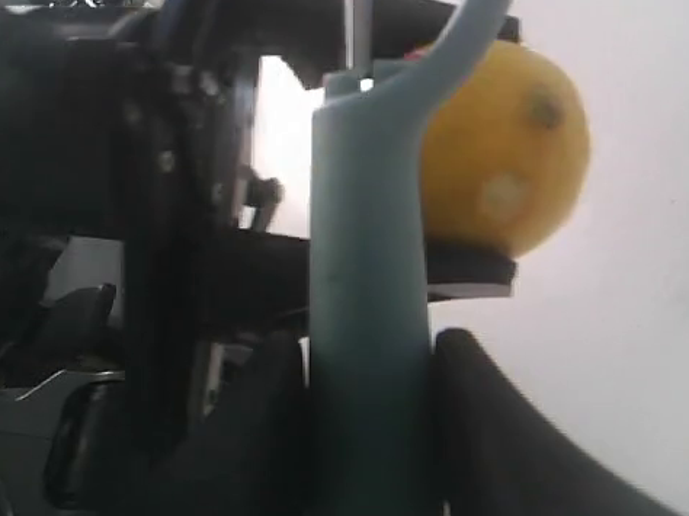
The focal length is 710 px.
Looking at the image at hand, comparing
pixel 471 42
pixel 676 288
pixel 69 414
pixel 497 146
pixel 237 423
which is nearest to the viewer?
pixel 237 423

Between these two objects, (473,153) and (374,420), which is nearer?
(374,420)

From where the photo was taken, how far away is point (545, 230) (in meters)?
0.163

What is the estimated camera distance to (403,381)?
0.105 metres

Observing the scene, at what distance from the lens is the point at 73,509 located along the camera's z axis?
410 millimetres

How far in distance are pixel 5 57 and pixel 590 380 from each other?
322mm

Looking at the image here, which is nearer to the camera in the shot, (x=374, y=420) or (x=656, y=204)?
(x=374, y=420)

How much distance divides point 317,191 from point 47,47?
0.268ft

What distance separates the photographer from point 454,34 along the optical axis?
0.116m

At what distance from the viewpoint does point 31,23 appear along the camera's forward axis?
160mm

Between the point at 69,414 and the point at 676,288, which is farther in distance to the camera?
the point at 69,414

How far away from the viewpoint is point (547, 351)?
1.350 ft

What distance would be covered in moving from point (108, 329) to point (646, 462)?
83.2cm

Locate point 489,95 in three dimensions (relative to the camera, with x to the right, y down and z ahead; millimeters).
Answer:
(30, -34, 148)

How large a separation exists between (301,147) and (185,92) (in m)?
0.620

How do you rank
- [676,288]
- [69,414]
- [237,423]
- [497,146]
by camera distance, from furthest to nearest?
[69,414] > [676,288] > [497,146] > [237,423]

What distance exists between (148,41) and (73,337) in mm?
950

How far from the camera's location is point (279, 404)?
9.6cm

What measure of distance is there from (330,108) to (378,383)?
0.043 metres

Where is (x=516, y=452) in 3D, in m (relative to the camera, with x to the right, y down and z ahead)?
(0.019, 0.021, 0.082)

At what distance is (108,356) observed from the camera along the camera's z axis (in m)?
1.055

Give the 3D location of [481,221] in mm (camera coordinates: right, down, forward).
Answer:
(30, -8, 156)

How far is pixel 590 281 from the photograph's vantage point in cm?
40.9
